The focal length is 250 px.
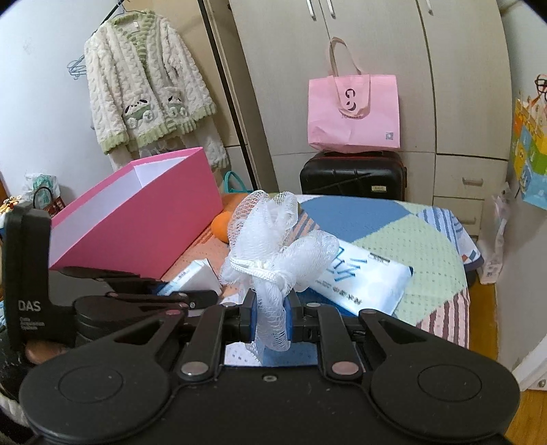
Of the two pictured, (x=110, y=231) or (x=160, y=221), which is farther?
(x=160, y=221)

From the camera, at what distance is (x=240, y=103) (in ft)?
3.621

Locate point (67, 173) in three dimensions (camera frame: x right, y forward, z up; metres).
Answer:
(-1.174, 1.102, 0.369)

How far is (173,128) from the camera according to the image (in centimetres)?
95.6

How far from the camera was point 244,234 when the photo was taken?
13.9 centimetres

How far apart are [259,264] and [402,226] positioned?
8.72 inches

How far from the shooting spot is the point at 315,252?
13.9cm

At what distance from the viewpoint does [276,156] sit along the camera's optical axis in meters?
1.063

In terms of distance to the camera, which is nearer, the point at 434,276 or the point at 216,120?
the point at 434,276

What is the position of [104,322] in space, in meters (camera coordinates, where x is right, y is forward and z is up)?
(-0.095, 0.119, -0.049)

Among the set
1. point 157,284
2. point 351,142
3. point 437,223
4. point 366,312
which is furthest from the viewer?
point 351,142

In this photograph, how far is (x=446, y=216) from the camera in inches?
10.80

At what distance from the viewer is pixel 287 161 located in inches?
41.56

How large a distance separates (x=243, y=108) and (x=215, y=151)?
266 millimetres

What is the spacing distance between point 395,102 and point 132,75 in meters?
0.974

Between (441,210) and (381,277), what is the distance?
17.4cm

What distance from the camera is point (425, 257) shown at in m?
0.229

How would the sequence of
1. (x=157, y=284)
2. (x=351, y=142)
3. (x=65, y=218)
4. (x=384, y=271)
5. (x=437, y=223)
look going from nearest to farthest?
1. (x=384, y=271)
2. (x=157, y=284)
3. (x=437, y=223)
4. (x=65, y=218)
5. (x=351, y=142)

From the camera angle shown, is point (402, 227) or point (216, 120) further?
point (216, 120)

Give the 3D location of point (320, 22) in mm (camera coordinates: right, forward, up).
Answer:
(181, 643, 753)

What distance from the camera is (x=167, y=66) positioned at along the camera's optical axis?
2.880ft

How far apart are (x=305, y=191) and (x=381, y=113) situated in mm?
374

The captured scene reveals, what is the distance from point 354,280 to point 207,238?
21.6 centimetres
